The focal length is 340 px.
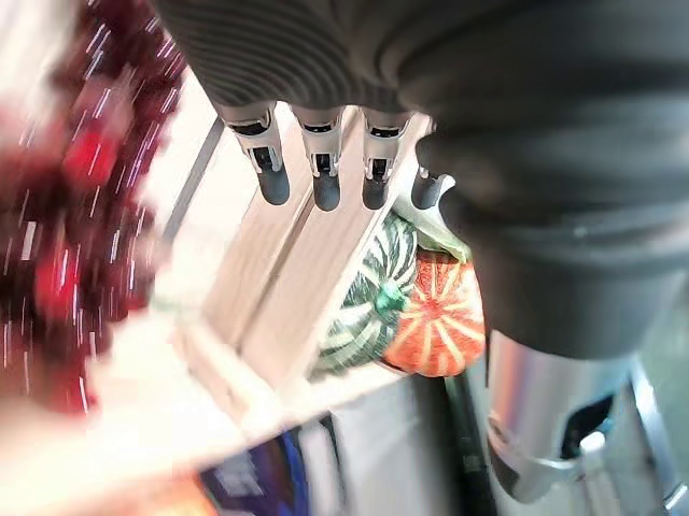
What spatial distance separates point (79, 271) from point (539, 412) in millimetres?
224

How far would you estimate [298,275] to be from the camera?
0.286 m

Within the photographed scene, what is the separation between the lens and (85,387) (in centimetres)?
19.7

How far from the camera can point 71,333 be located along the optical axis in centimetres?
19.0

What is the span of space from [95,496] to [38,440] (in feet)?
0.136

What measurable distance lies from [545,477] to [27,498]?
0.684ft

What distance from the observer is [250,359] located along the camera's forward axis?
0.293 metres

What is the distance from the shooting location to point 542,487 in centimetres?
7.1

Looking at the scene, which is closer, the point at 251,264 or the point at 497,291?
the point at 497,291

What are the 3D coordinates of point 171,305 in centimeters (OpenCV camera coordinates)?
(-16.2, 2.5, 30.6)

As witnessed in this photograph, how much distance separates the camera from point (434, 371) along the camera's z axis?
1.674 ft

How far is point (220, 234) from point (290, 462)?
0.286m

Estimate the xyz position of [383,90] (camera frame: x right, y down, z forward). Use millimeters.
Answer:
(8, -46, 83)

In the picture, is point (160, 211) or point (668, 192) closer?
point (668, 192)

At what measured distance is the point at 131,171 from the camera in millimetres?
192

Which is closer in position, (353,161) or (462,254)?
(353,161)

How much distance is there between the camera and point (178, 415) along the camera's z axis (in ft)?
0.762
